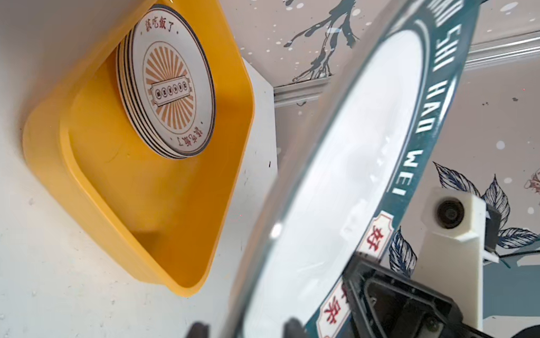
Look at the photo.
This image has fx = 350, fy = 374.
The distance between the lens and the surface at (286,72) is 34.9 inches.
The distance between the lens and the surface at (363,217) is 7.9 inches.
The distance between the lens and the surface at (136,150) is 16.3 inches.
